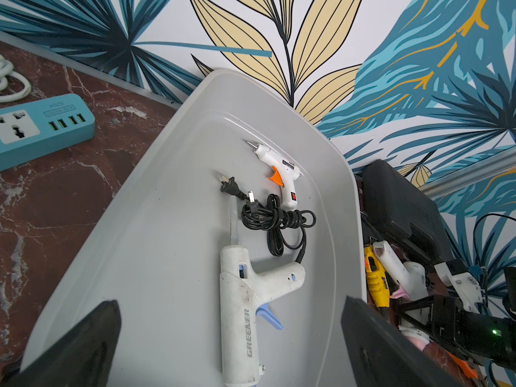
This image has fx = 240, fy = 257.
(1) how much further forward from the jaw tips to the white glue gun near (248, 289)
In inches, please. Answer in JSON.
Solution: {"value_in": 5.4}
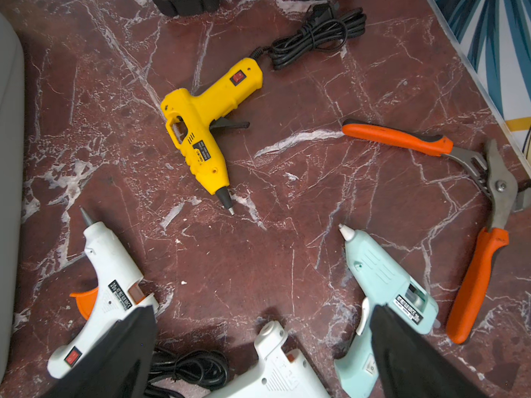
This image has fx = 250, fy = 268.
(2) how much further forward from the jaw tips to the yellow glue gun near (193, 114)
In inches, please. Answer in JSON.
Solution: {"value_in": 7.7}
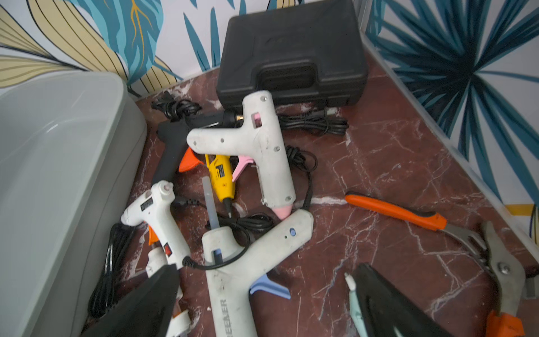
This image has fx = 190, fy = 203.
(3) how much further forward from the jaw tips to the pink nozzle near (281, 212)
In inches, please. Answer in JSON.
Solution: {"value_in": 5.6}
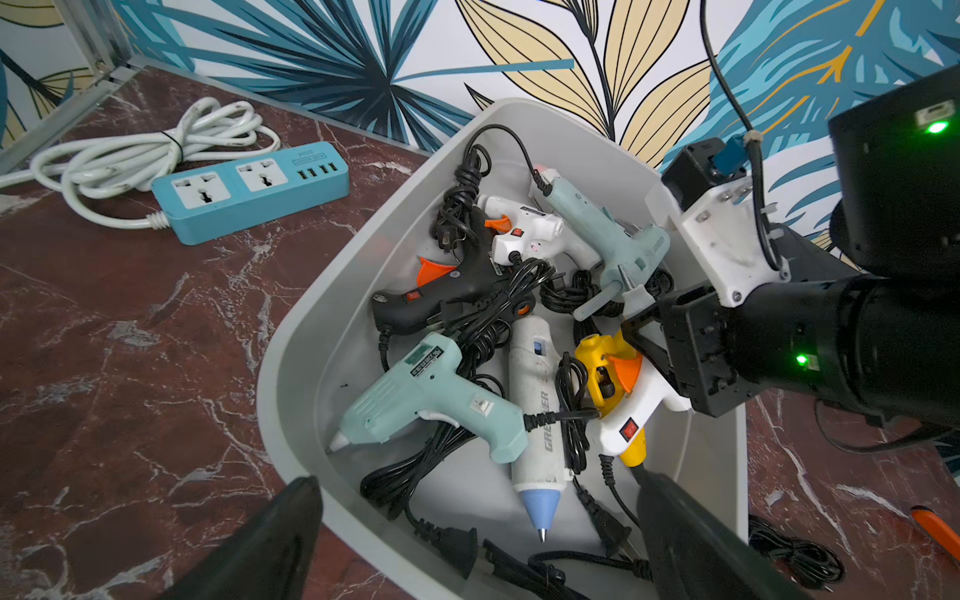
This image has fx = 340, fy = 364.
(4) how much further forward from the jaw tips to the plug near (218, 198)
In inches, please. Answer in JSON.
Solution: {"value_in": 9.2}
